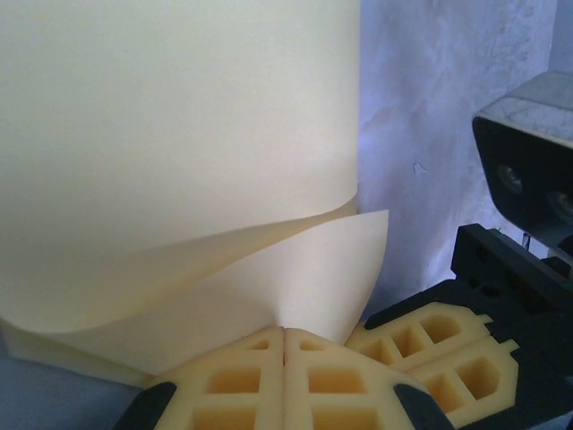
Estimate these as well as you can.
[INFO] shallower of the spot at x=479, y=34 and the spot at x=46, y=202: spot at x=46, y=202
[INFO] closest to lens, the spot at x=135, y=298 or the spot at x=349, y=129: spot at x=135, y=298
[INFO] farther object (the spot at x=301, y=147 | the spot at x=333, y=377): spot at x=301, y=147
[INFO] the spot at x=116, y=30 z-depth (cm): 5.6
[INFO] the spot at x=349, y=129 to the spot at x=301, y=147 dist (cm): 2.6
[INFO] real distance the spot at x=479, y=34 to the spot at x=333, y=377 (cm): 21.8
